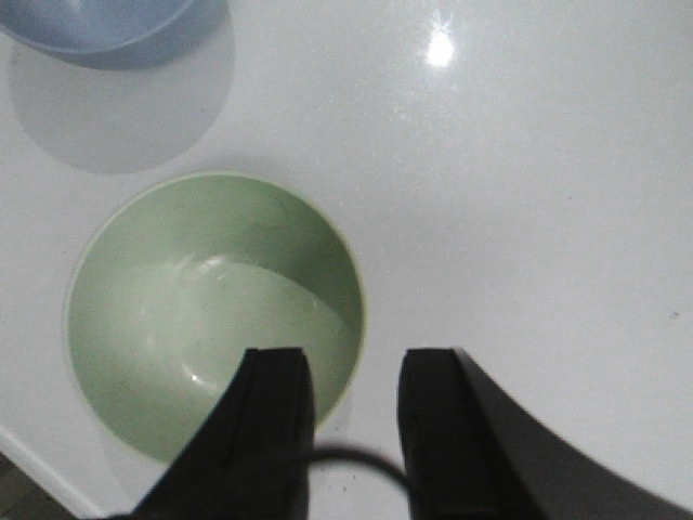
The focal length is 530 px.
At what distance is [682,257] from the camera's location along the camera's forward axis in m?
0.282

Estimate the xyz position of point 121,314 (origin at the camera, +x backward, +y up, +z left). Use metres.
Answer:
(-0.252, -0.032, 0.104)

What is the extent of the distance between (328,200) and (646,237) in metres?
0.170

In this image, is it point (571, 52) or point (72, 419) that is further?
point (571, 52)

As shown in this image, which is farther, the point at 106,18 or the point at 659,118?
the point at 106,18

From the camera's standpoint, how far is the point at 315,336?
0.263 metres

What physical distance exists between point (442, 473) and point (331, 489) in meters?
0.213

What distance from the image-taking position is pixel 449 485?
7.6cm

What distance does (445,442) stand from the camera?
84 mm

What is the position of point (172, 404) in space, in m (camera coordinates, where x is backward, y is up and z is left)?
(-0.259, -0.076, 0.082)

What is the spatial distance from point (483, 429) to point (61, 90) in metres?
0.318

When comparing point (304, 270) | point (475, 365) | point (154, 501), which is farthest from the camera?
point (304, 270)

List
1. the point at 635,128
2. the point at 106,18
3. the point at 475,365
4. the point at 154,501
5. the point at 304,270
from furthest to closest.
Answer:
the point at 106,18 > the point at 635,128 > the point at 304,270 > the point at 475,365 > the point at 154,501

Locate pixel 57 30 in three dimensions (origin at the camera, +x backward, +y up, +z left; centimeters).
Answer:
(-31.4, 12.6, 16.6)

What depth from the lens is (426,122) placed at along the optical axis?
11.84 inches

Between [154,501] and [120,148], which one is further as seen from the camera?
[120,148]

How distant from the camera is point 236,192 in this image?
9.30 inches

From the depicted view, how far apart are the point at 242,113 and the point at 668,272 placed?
246mm

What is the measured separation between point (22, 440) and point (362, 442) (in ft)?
0.585

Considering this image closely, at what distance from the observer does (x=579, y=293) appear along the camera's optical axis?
0.281m

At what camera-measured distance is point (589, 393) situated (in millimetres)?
273

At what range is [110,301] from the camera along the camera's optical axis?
246 mm

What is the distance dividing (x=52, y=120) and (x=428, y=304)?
238mm
